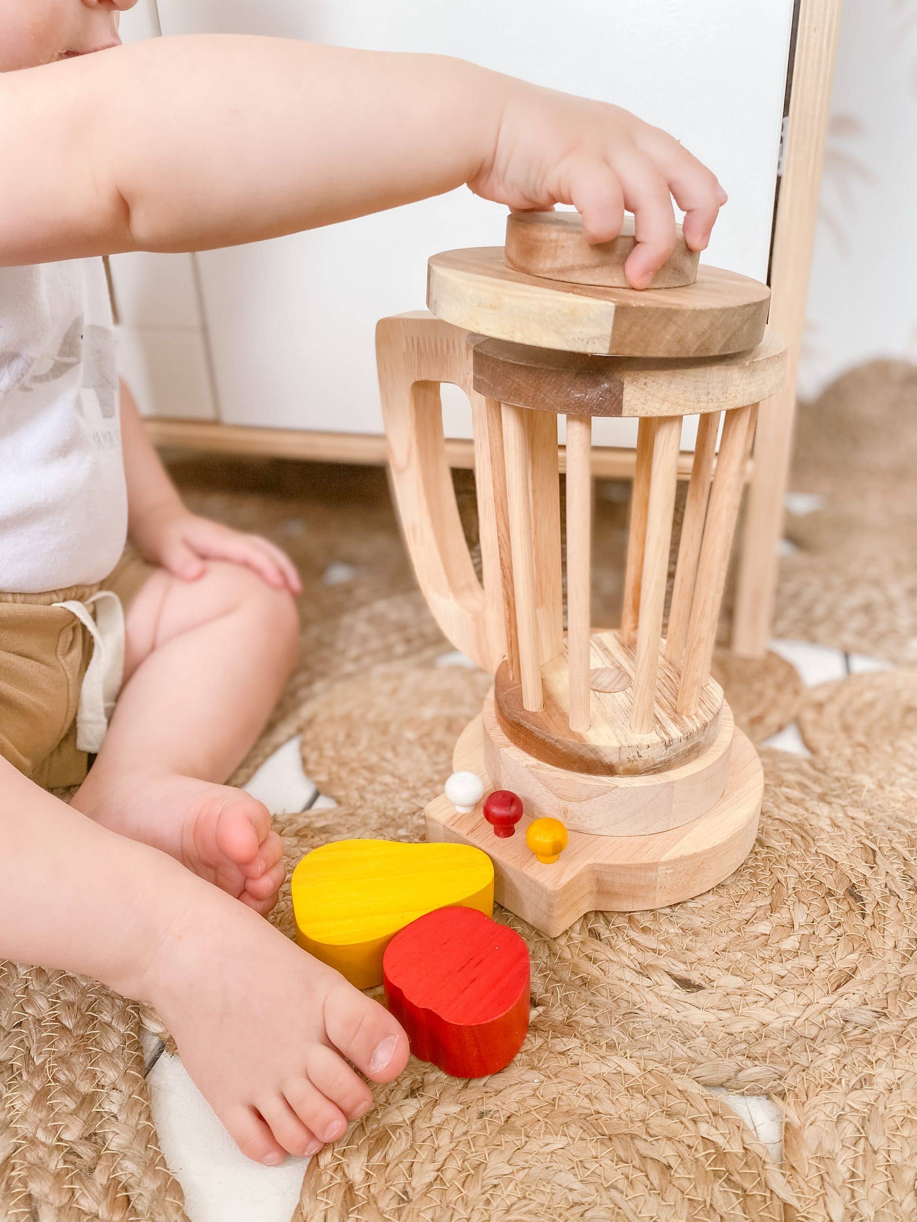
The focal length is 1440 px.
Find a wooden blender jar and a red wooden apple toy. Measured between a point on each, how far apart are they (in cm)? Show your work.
Wooden blender jar: pixel (587, 682), depth ~ 51.4 cm
Red wooden apple toy: pixel (460, 990), depth ~ 46.7 cm
Gap across the image ~ 10.8 cm
Depth gap = 51.4 - 46.7 = 4.7 cm
Total distance = sqrt(gap across the image**2 + depth gap**2) = sqrt(10.8**2 + 4.7**2) = 11.8 cm
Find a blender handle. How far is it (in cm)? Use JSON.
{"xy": [429, 474], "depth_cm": 57.1}
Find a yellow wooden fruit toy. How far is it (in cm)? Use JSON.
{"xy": [380, 896], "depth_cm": 50.0}
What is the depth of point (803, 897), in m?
0.534
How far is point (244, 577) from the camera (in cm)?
66.2
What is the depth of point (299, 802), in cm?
60.1
